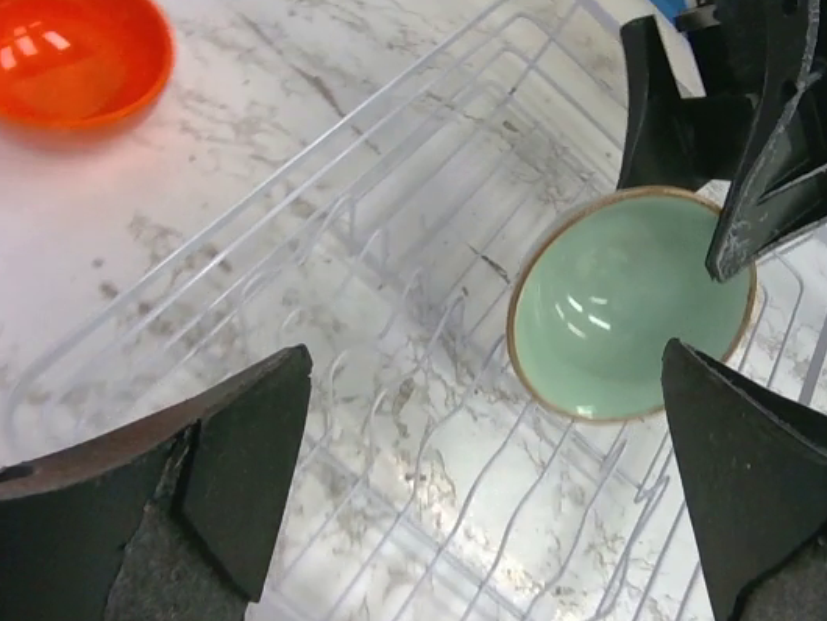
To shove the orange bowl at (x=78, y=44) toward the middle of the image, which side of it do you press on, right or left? Left
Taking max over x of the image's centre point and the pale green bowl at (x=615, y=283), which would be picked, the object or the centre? The object
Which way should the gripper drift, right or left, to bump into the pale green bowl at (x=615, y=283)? Right
